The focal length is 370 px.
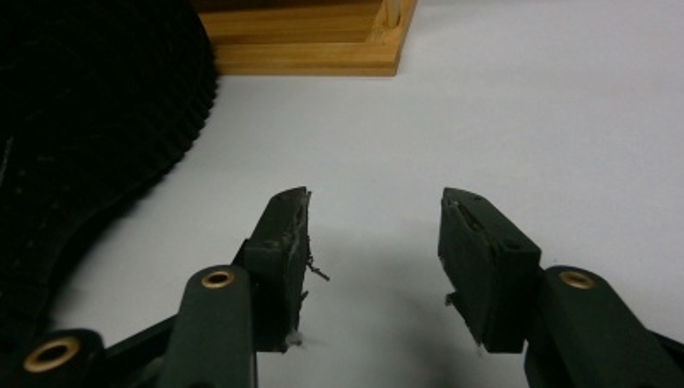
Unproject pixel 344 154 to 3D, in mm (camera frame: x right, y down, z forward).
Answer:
(1, -18, 172)

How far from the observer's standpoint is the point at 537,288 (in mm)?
71

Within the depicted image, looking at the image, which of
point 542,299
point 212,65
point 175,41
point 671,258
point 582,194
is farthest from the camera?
point 212,65

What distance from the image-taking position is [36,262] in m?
0.131

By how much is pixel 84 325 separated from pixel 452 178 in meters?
0.152

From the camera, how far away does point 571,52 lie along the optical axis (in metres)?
0.194

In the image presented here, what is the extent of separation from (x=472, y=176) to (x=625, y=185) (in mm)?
54

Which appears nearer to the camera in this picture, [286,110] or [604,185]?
[604,185]

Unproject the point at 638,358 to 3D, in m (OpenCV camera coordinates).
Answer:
(0.041, 0.023, 0.051)

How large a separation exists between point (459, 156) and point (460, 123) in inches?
0.84

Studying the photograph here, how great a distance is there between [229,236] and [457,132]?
4.34 inches

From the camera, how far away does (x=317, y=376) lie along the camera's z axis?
0.370 feet

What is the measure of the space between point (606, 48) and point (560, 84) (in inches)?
1.59

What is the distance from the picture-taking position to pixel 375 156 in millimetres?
168

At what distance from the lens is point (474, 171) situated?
154 mm

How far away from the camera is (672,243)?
4.76 inches

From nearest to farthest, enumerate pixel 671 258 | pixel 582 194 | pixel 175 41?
pixel 671 258 → pixel 582 194 → pixel 175 41

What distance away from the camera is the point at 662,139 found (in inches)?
5.85

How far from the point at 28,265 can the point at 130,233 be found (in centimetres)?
3.9

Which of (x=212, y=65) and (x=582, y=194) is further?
(x=212, y=65)

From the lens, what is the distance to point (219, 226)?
0.516ft

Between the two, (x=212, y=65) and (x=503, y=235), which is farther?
(x=212, y=65)

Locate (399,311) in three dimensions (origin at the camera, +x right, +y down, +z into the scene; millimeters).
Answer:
(19, 39, 122)
